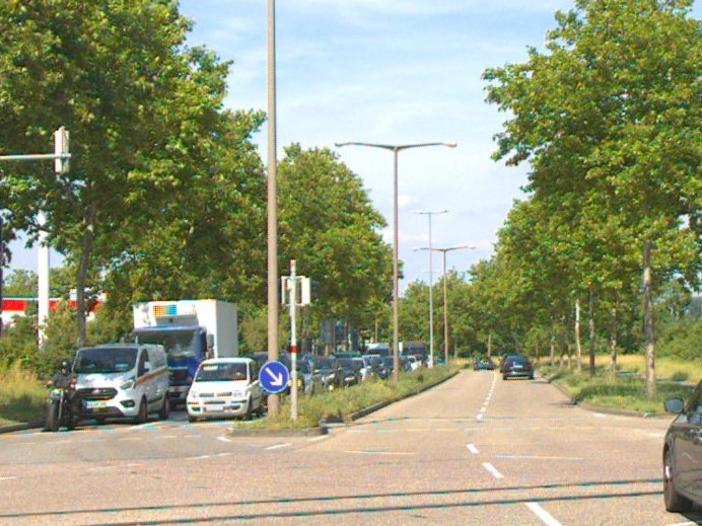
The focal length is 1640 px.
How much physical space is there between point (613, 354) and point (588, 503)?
51592 mm

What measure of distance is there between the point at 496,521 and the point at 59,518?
4044 mm

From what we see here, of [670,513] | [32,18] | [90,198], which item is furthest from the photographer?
[90,198]

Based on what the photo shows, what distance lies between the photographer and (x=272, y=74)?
3363cm

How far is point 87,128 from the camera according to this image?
134ft

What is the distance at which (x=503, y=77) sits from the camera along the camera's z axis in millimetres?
48643

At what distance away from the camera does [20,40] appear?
3625cm

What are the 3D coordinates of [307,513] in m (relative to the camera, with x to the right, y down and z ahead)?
(-0.40, 2.25, 15.41)

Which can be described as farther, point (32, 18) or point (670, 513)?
point (32, 18)

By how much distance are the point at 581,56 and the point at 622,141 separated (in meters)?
3.51

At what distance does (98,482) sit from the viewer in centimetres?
2009

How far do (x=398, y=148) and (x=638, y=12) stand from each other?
23.5 metres

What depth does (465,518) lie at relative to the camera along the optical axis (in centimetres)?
1487

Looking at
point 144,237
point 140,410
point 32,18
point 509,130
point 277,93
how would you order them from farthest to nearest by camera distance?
point 144,237, point 509,130, point 140,410, point 32,18, point 277,93

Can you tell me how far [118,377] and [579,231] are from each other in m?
28.8

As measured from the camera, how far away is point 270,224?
6876 cm

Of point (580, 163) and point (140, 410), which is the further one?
point (580, 163)

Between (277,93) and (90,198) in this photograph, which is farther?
(90,198)

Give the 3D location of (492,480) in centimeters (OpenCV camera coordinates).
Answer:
(169, 248, 1941)

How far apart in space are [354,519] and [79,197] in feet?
127

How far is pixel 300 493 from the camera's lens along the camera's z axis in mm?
18010

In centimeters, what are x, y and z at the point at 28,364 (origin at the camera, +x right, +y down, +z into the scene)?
(-1421, 430, 7366)

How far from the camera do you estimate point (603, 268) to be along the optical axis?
6506 cm
